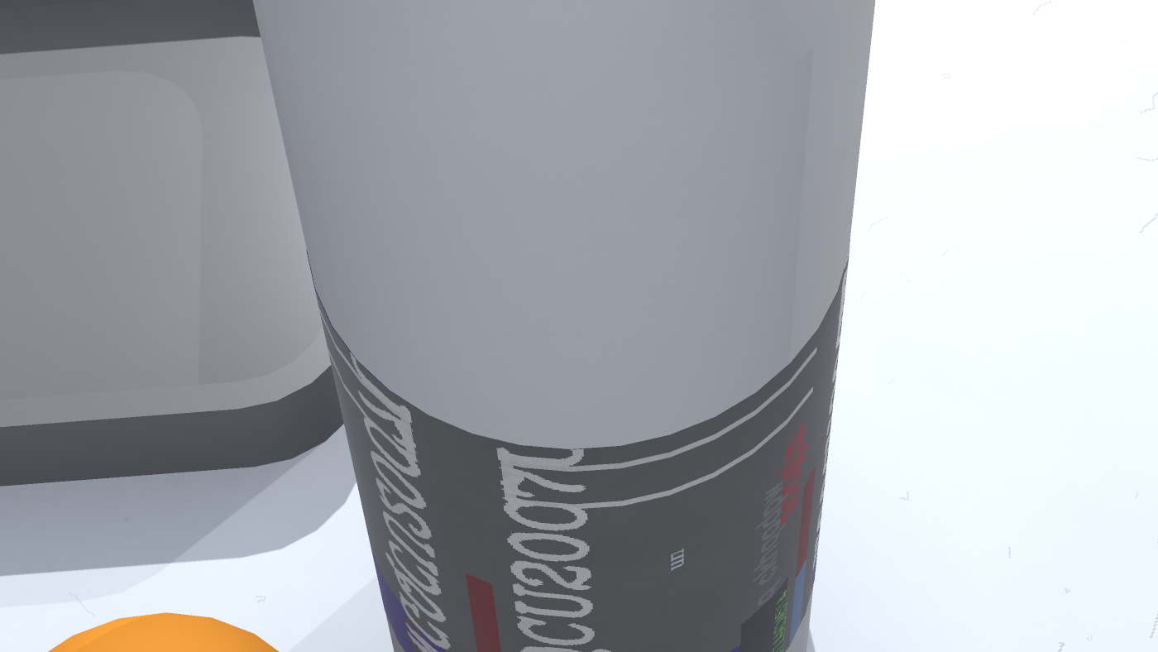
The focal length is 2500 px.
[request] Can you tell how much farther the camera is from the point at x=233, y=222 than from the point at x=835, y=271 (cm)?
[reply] By about 20.5 centimeters.
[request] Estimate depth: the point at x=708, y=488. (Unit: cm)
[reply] Looks like 40.1 centimeters.
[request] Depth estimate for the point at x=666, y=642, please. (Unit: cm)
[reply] 44.2 centimeters, roughly.
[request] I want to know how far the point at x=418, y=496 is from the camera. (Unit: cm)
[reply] The camera is 41.2 centimeters from the point at x=418, y=496.
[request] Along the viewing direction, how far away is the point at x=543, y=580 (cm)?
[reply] About 41.9 centimeters from the camera.
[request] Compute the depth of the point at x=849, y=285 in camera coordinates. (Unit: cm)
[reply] The camera is 58.0 centimeters from the point at x=849, y=285.
